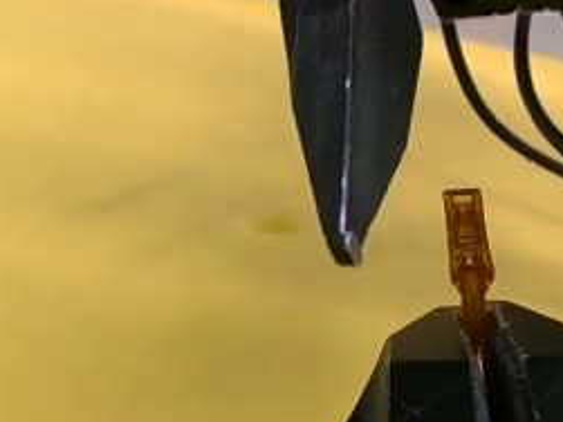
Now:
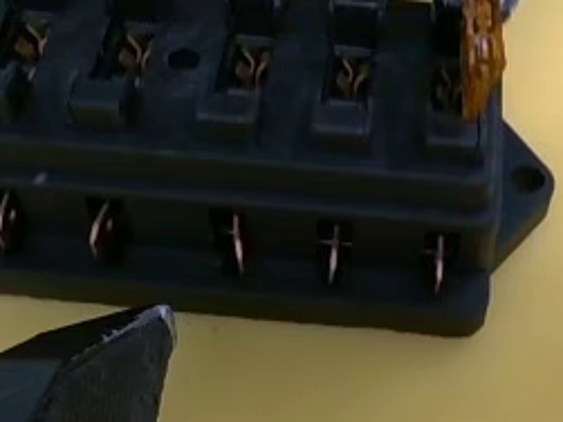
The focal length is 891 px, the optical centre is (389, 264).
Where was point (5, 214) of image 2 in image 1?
out of view
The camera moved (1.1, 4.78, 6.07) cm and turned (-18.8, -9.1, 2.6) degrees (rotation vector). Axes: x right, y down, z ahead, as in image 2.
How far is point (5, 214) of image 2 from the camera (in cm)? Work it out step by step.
In image 1: out of view, so can't triangulate
Depth ≈ 13.2 cm
